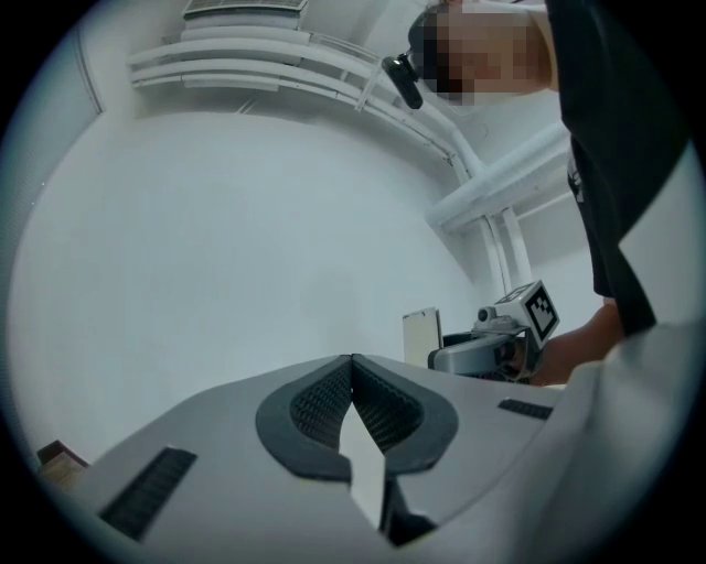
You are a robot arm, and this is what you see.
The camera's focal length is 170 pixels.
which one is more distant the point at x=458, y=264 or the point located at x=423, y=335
The point at x=458, y=264 is the more distant one.
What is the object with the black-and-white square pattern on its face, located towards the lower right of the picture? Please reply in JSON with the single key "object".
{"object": "cube with a fiducial marker"}
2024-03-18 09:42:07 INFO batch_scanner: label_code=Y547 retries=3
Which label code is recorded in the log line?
The label code recorded is Y547.
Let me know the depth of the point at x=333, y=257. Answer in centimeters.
Its depth is about 83.7 cm.
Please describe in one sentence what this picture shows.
A fisheye view from a gripper shows its dark jaws in front of a plain white wall, with white pipes overhead and a person in a dark shirt on the right.
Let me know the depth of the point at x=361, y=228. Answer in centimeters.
I'd say 95.4 cm.
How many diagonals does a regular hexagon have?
A regular hexagon has nine diagonals.
